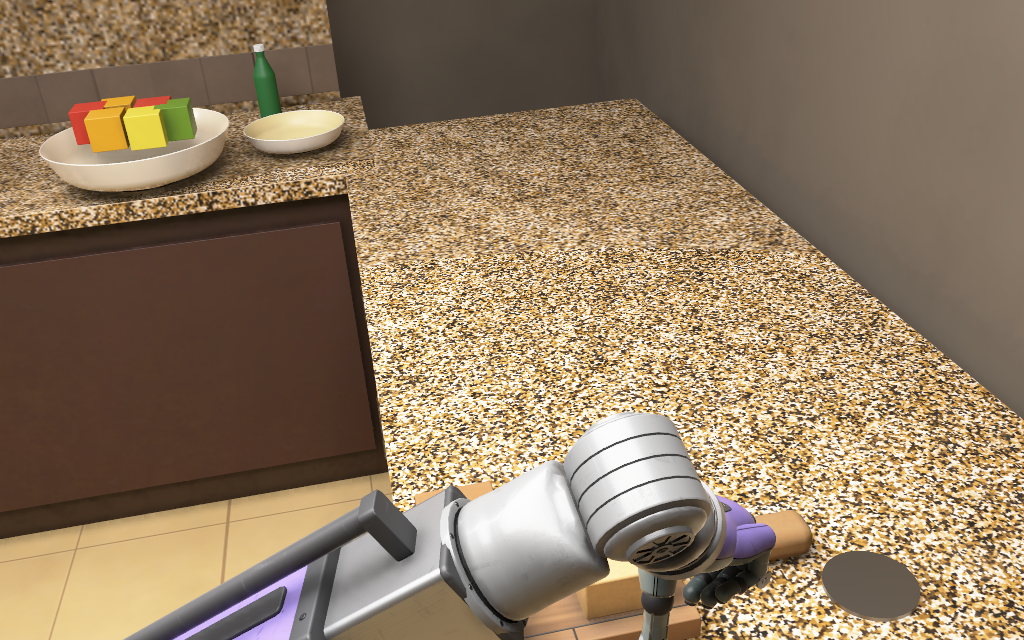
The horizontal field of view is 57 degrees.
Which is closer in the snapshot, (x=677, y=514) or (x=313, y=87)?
(x=677, y=514)

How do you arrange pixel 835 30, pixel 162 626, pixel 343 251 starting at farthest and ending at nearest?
pixel 343 251 → pixel 835 30 → pixel 162 626

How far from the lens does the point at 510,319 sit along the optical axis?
5.226 feet

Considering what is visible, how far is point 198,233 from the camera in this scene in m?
2.31

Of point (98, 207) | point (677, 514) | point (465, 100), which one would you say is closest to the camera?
point (677, 514)

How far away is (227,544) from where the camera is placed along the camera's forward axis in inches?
99.55

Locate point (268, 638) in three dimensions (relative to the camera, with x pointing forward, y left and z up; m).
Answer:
(0.541, 0.139, -0.182)

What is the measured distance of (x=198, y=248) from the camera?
2317mm

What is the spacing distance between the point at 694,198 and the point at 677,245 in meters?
0.24

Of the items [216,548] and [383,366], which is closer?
[383,366]

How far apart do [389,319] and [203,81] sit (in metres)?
1.50

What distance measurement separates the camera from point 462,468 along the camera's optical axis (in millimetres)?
1244

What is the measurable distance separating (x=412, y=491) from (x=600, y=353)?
0.41m

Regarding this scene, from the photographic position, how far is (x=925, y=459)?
3.946 feet

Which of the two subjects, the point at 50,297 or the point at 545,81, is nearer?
the point at 50,297

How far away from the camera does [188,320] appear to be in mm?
2399

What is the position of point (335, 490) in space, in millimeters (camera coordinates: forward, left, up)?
(2702, 504, -487)

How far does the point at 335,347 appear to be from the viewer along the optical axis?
2.52 meters

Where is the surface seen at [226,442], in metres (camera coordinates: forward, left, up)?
(2.587, 0.780, -0.335)

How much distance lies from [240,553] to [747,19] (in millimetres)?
1828

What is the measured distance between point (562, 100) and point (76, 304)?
1.84 metres

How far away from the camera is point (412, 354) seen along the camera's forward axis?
4.957 ft

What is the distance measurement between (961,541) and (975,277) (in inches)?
21.38
